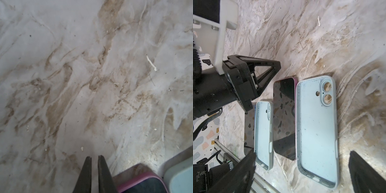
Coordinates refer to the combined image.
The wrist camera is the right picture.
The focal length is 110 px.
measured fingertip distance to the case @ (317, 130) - 0.08 meters.
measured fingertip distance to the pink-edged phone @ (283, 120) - 0.14 meters.
